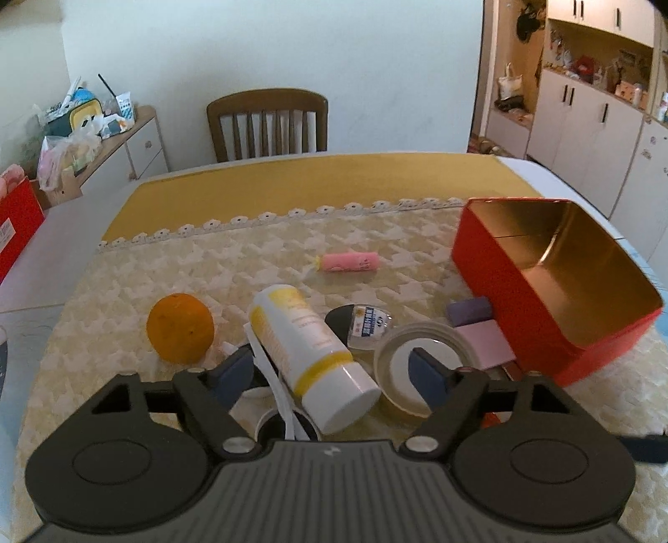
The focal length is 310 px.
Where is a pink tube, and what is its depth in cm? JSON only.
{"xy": [349, 263], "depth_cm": 29.4}
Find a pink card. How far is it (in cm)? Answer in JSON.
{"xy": [484, 347], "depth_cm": 22.3}
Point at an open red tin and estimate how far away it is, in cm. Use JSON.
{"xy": [555, 288], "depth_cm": 29.3}
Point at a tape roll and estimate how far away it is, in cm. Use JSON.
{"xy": [394, 399], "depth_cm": 18.6}
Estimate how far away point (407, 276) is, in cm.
29.6
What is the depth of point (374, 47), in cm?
91.0
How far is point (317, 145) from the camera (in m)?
0.979
